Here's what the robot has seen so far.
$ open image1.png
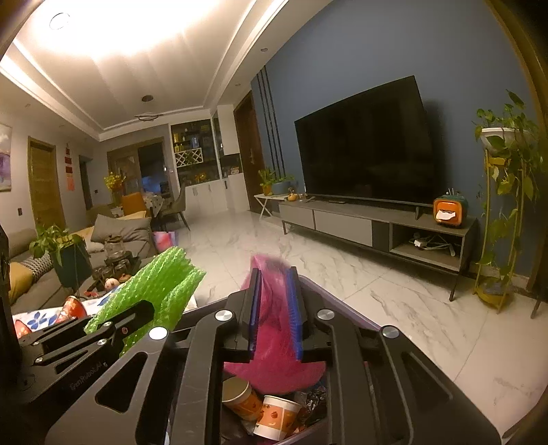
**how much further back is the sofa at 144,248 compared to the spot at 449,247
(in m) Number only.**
0.69

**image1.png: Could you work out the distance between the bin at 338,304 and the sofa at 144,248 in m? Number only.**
1.85

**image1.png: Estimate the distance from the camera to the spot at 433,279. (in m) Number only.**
1.00

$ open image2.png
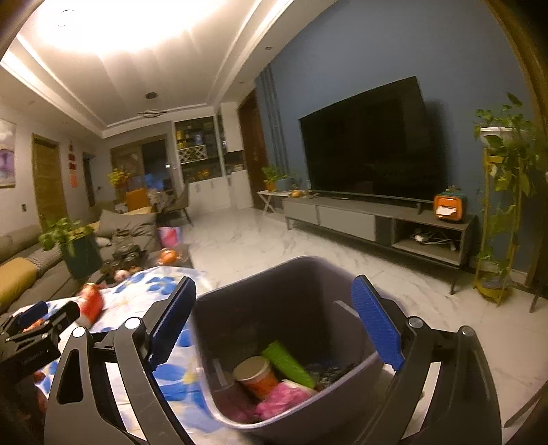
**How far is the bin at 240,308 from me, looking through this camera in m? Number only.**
0.33

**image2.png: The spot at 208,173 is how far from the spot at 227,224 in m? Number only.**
2.07

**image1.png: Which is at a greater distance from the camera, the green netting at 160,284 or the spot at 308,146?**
spot at 308,146

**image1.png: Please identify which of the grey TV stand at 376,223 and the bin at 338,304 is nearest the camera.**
bin

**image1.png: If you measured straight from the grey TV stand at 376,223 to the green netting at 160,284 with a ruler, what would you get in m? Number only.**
1.31

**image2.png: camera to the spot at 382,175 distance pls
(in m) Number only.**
1.41

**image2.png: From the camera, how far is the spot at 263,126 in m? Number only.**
3.26

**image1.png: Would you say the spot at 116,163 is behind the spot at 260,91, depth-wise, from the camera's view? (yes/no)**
Yes

